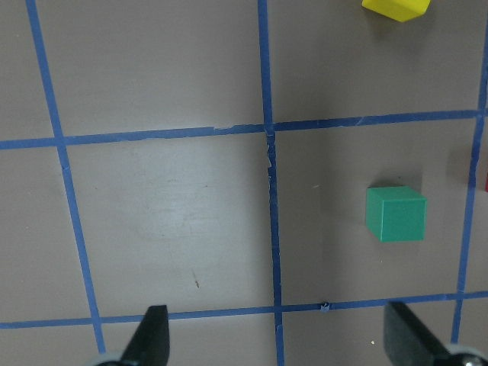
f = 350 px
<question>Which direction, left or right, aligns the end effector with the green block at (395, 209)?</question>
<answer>right</answer>
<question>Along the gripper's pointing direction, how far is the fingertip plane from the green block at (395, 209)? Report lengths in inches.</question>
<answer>8.7</answer>
